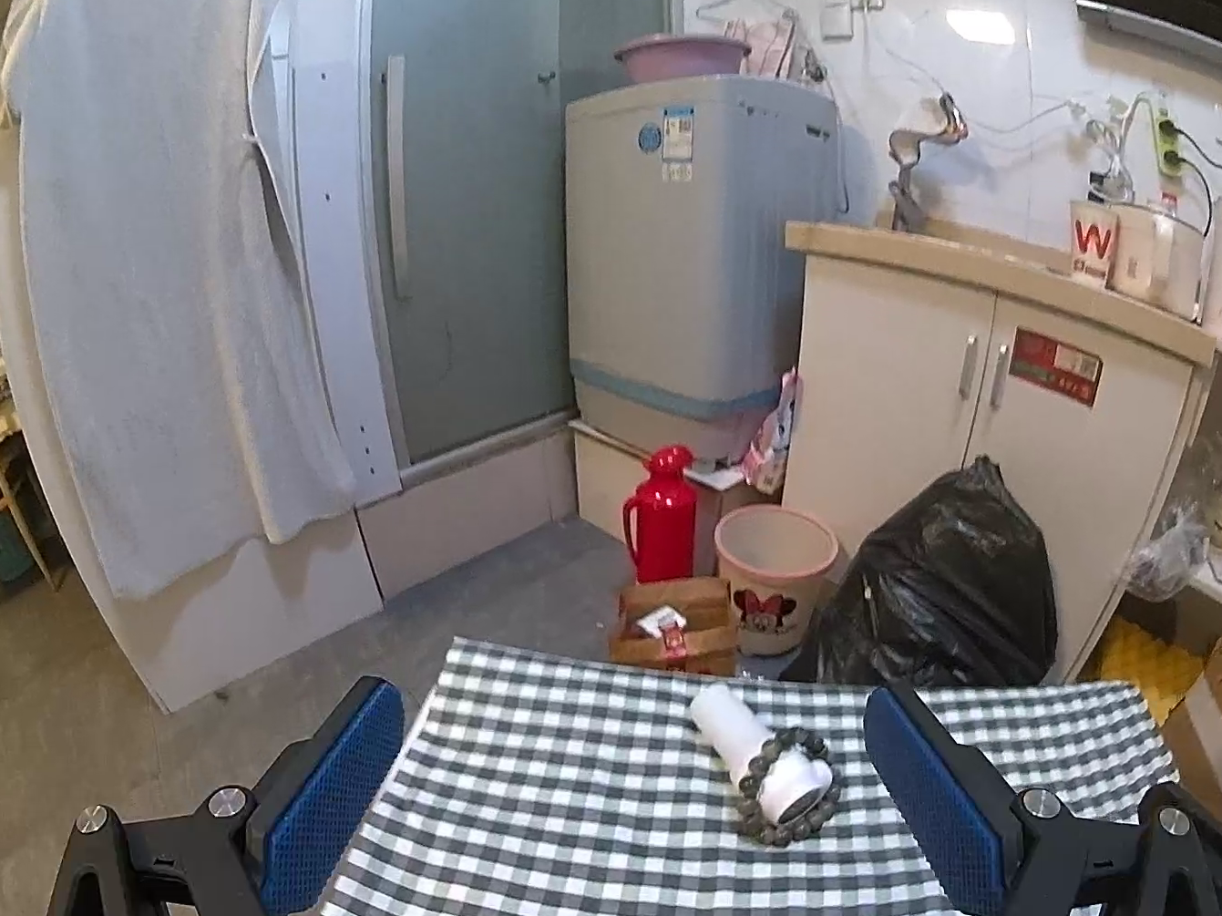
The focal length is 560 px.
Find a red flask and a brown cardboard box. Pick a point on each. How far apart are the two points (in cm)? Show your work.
Red flask: at (662, 505), depth ~ 104.1 cm
Brown cardboard box: at (702, 600), depth ~ 87.0 cm
Difference in the image plane ~ 16.3 cm
Depth difference = 104.1 - 87.0 = 17.1 cm
Distance = sqrt(difference in the image plane**2 + depth difference**2) = sqrt(16.3**2 + 17.1**2) = 23.6 cm
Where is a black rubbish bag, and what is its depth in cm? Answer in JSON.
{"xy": [945, 596], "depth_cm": 75.5}
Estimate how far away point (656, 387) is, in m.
1.110
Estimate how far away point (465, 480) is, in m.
1.274
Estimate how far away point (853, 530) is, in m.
1.023
